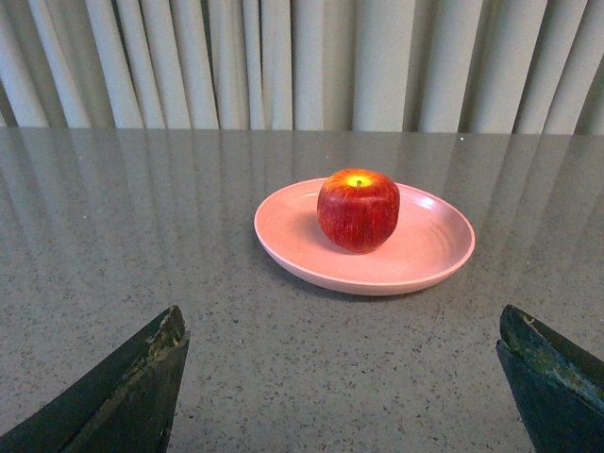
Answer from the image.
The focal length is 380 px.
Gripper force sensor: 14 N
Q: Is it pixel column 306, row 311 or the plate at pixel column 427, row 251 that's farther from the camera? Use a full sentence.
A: Checking pixel column 306, row 311 against the plate at pixel column 427, row 251, the farther from the camera turns out to be the plate at pixel column 427, row 251.
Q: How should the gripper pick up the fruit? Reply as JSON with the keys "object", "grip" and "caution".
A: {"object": "apple", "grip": "close the fingers gently on opposite sides of it", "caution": "avoid squeezing hard enough to bruise it and avoid bumping the plate"}
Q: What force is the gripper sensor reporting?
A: 14 N
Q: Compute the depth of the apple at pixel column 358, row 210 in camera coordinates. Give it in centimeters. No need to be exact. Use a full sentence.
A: Along the camera's viewing axis, the apple at pixel column 358, row 210 is 30 cm out.
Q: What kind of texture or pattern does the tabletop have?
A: Fine grey speckles
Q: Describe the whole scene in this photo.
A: A red apple sits on a pink plate on a speckled grey tabletop. Behind the table is a pale background with vertical panels or folds. Two dark gripper fingers reach in from the lower left and lower right.
